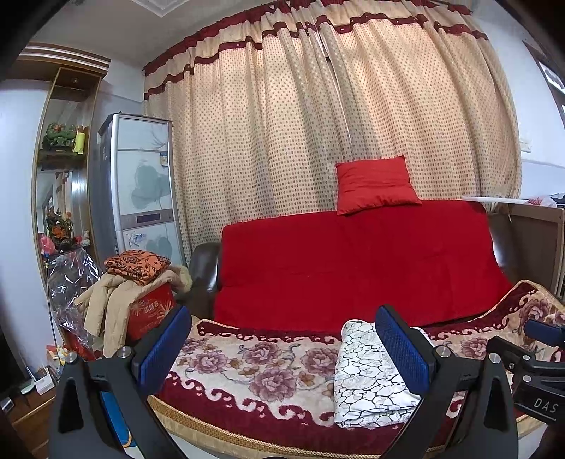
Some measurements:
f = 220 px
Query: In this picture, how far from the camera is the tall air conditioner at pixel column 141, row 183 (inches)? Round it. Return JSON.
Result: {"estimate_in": 42}
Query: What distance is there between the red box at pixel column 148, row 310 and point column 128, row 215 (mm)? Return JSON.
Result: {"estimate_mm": 613}
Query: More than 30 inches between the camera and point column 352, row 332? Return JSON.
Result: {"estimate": false}
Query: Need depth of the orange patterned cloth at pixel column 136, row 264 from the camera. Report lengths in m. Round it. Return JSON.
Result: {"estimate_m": 0.74}
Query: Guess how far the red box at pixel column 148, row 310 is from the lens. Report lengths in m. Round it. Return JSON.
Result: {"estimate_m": 0.74}
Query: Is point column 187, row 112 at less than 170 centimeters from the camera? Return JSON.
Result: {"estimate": true}
